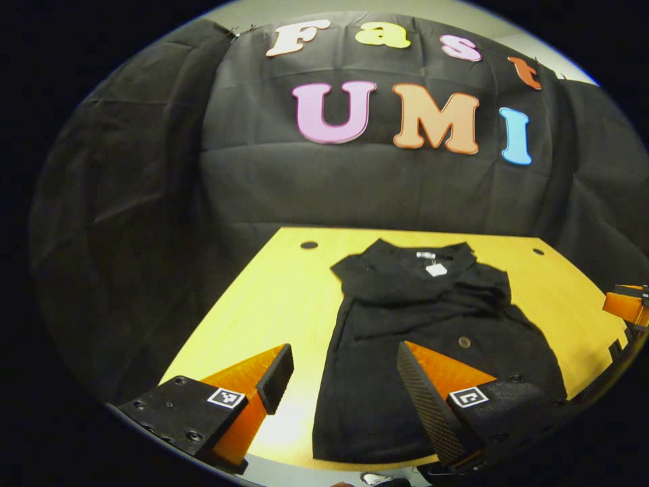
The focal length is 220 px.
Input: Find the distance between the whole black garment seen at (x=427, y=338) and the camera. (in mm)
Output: 269
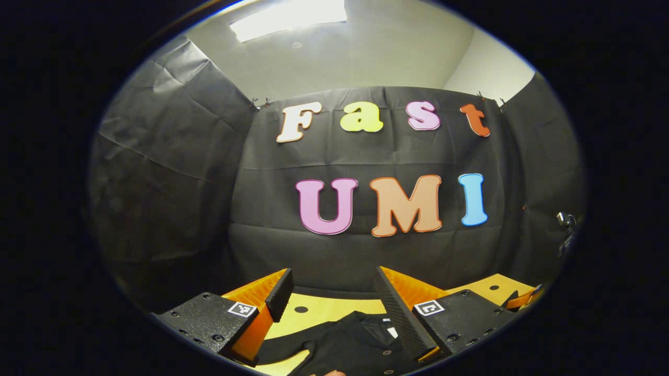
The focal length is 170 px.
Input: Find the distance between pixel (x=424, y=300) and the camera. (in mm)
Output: 75
